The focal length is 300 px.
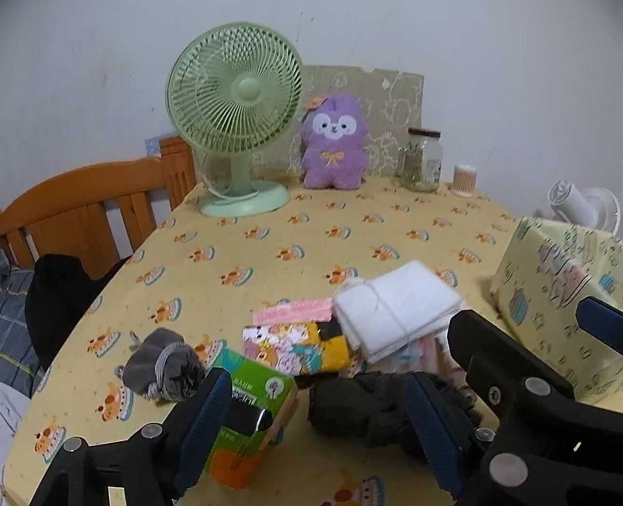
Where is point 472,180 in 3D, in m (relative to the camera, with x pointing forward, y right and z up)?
(0.591, 0.361, 0.177)

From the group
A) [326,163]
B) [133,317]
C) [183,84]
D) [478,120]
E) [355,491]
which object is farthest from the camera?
[478,120]

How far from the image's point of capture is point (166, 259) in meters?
0.369

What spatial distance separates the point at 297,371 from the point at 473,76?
0.799 meters

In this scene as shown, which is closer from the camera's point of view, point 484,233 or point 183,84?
point 183,84

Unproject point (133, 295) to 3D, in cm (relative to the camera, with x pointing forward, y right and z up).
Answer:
(29.9, -20.9, -4.2)

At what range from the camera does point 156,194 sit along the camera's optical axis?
0.693 meters

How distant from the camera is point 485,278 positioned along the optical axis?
12.29 inches

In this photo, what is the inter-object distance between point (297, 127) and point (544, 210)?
2.664 feet

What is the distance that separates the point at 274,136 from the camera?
0.458 m

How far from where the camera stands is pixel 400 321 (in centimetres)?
19.7

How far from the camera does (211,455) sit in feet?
0.398

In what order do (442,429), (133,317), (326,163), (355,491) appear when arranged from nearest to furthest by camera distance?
(442,429), (355,491), (133,317), (326,163)

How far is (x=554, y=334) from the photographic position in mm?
167

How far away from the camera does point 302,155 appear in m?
0.687

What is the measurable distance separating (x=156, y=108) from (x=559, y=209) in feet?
3.503

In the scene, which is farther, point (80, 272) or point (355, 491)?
point (80, 272)

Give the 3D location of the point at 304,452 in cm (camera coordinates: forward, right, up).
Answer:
(14.9, -0.5, -11.9)

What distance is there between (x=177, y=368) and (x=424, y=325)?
17.1cm

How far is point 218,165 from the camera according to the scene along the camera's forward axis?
68.9 cm

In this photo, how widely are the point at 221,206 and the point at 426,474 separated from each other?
48.3 cm

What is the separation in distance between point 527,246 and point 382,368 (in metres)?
0.168
